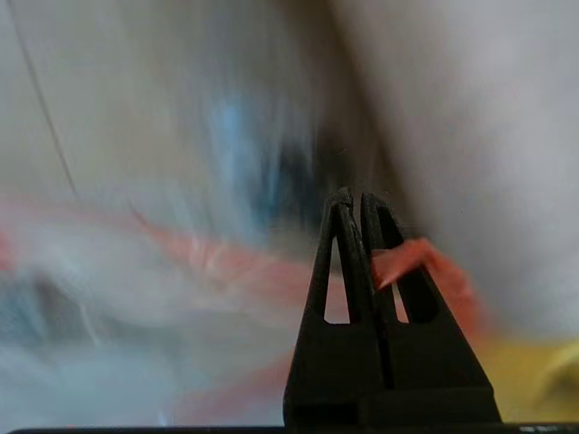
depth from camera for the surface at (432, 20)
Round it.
about 18 cm
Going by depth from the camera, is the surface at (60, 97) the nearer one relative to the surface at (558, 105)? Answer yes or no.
no
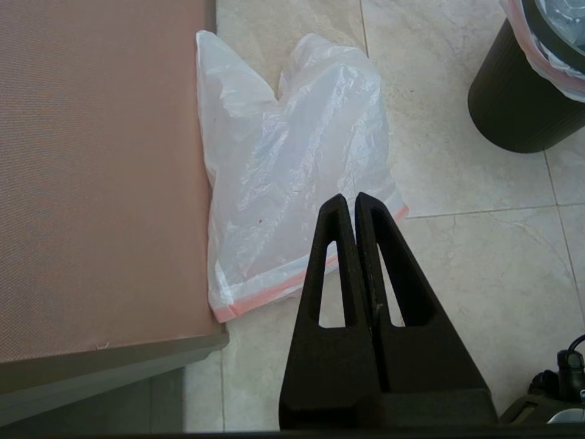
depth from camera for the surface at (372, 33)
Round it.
about 80 cm
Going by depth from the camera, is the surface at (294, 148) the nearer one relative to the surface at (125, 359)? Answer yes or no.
no
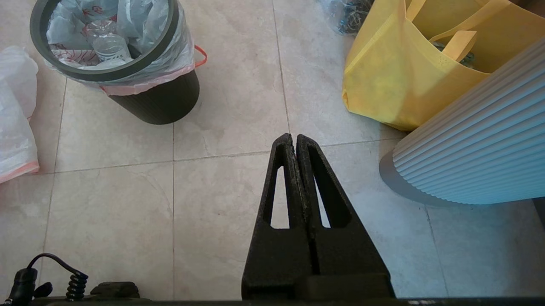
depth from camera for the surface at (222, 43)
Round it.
about 77 cm
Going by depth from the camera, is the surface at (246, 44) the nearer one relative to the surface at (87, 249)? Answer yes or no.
no
